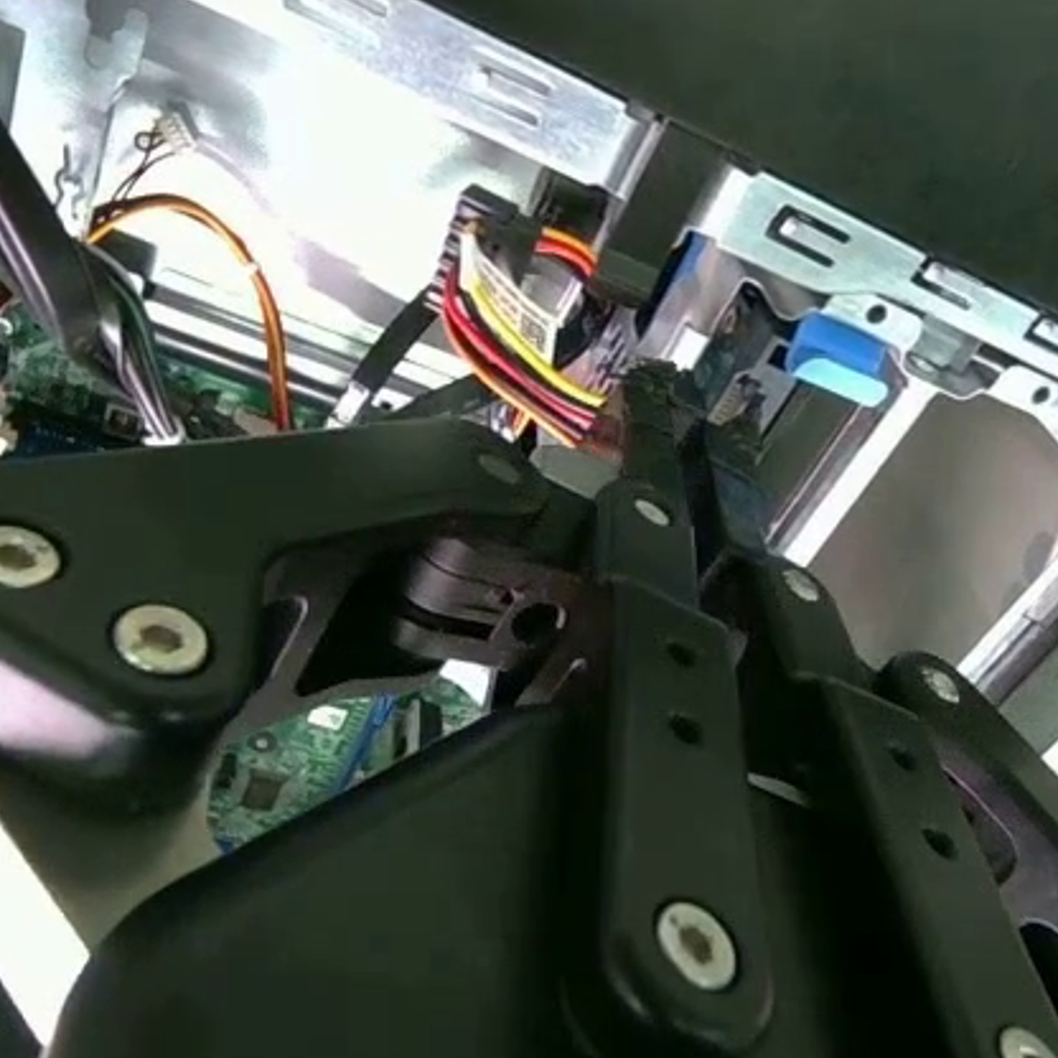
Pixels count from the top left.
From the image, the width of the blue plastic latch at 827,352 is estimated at 1.5 centimetres.
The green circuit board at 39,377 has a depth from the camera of 30.9 centimetres.
